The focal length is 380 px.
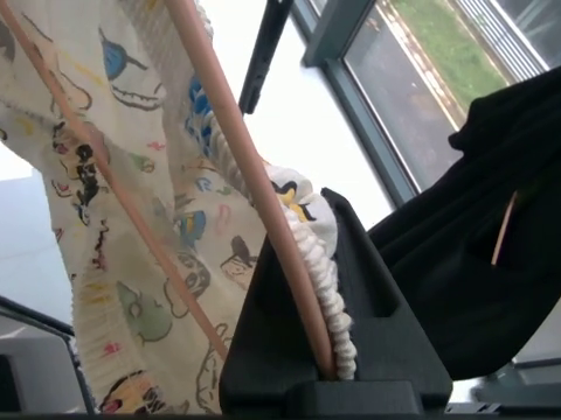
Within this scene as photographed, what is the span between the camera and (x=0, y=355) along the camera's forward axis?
0.704 meters

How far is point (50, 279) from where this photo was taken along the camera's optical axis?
3.354 feet

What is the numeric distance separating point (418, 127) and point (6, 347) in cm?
134.9

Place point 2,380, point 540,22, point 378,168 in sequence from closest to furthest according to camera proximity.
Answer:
point 2,380, point 540,22, point 378,168

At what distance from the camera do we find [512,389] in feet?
3.661

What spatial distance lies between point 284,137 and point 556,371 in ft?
3.823

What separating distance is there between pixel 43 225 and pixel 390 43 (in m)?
1.324

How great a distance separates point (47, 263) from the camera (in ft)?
3.404

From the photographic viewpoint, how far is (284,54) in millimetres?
1708

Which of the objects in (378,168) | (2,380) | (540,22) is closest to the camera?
(2,380)

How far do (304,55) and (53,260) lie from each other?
4.286ft

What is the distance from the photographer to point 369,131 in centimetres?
156.2

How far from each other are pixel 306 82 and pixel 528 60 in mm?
884

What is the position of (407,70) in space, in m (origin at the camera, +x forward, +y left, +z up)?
(1.365, -0.459, 0.506)

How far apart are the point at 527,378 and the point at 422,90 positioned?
0.993m

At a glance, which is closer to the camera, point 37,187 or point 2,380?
point 2,380

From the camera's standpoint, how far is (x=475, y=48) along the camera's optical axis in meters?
1.125

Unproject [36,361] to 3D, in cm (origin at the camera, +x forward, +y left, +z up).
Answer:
(72.2, 47.3, -29.4)

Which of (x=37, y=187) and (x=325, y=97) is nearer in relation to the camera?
(x=37, y=187)

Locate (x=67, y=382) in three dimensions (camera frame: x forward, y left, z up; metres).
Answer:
(0.727, 0.416, -0.337)

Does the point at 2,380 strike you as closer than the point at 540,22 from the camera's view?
Yes

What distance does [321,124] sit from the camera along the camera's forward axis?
1.594 meters

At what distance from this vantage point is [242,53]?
1.619 m
